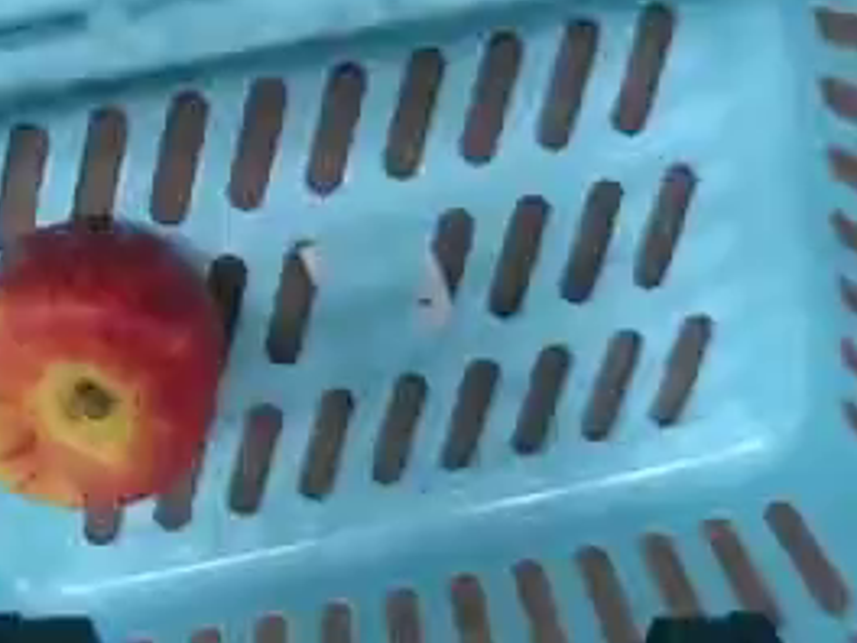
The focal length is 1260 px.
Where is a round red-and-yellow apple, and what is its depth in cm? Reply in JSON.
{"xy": [86, 349], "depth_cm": 29.4}
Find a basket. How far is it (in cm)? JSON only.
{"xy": [845, 215], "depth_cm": 34.1}
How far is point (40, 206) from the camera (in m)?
0.344
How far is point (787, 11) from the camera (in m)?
0.345
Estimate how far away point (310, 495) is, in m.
0.380
